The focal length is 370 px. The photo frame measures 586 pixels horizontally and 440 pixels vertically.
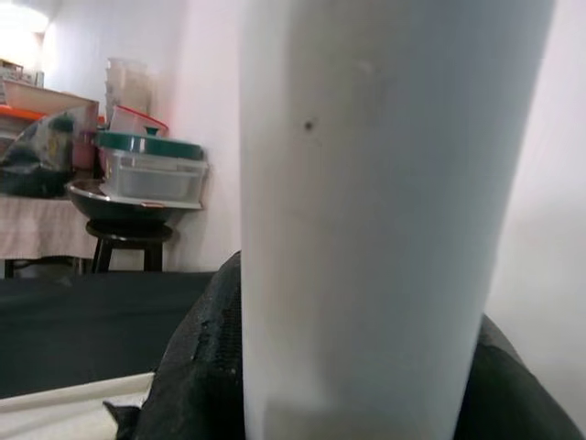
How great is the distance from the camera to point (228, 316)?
0.220 feet

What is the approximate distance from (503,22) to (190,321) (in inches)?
2.68

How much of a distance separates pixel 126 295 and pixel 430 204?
2.705 ft

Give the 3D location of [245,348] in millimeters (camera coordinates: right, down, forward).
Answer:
(-9, 22, 64)

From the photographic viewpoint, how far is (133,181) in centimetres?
109.3

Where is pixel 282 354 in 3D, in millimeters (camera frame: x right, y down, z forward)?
(-3, 22, 61)

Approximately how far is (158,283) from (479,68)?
2.846 feet

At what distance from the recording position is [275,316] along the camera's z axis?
2.40 inches

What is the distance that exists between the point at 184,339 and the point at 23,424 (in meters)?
0.390

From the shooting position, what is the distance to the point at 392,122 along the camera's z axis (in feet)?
0.160

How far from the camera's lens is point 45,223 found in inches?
47.95

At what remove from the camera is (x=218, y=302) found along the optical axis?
0.228ft

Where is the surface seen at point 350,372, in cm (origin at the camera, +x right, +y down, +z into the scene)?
(0.8, 2.4, 6.0)

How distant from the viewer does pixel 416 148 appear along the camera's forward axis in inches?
1.95

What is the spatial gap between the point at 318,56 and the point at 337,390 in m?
0.050

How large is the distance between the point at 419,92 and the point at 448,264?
0.083 ft

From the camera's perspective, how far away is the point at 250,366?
2.49 inches

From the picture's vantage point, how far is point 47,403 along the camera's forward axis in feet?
1.199
